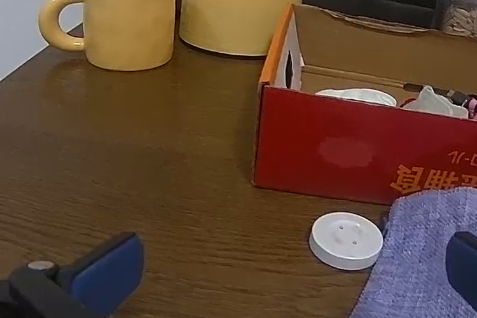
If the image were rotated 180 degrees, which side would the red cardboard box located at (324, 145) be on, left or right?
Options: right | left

left

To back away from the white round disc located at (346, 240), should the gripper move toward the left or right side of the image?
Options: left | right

left

